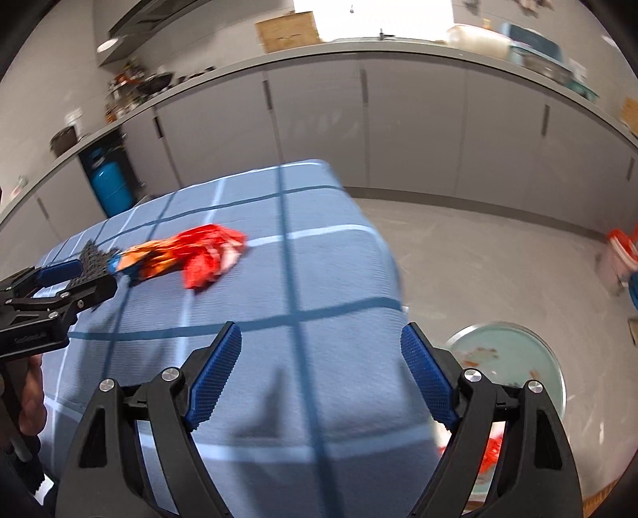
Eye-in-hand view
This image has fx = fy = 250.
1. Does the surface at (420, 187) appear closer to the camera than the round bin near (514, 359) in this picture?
Nope
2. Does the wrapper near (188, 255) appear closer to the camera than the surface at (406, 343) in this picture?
Nope
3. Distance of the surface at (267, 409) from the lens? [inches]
5.6 in
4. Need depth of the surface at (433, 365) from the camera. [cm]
7.7 cm
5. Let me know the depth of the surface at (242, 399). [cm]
14.7 cm
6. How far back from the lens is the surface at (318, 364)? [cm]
16.1 cm
